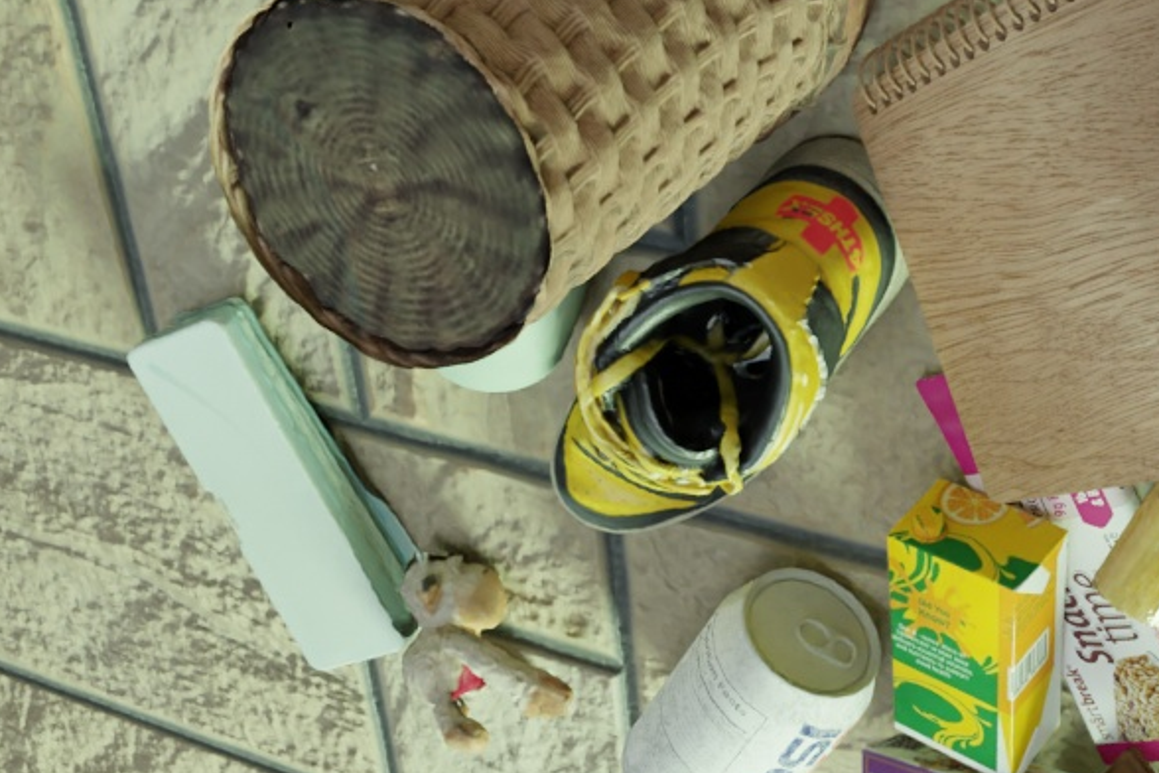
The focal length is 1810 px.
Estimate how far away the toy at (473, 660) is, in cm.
91.0
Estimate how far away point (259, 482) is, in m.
0.880
